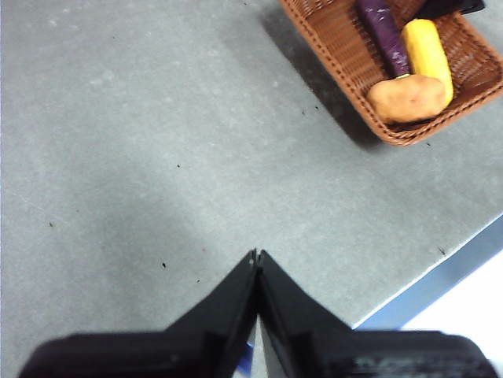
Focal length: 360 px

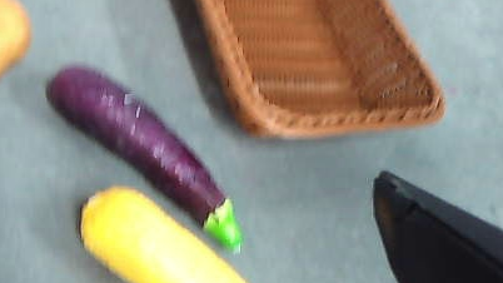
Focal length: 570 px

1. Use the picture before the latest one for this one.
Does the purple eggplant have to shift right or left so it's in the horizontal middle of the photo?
left
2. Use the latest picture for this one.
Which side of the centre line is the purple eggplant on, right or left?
left
